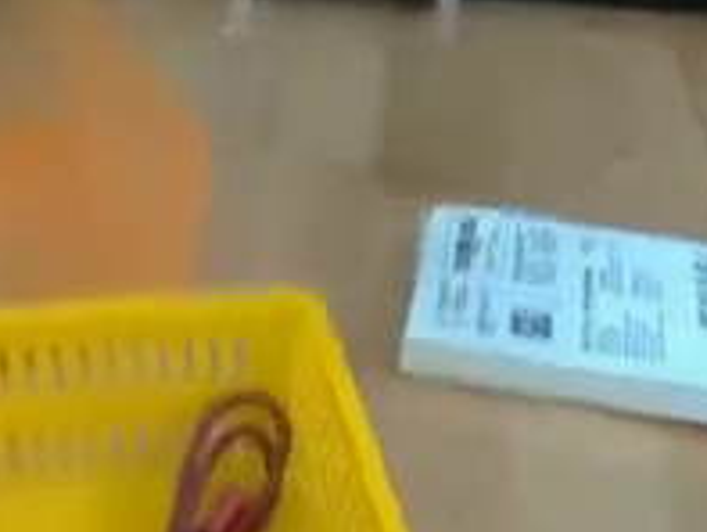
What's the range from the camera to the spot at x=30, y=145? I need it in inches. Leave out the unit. 18.8
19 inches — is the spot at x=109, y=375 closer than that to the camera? yep
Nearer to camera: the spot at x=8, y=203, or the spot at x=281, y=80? spot at x=8, y=203
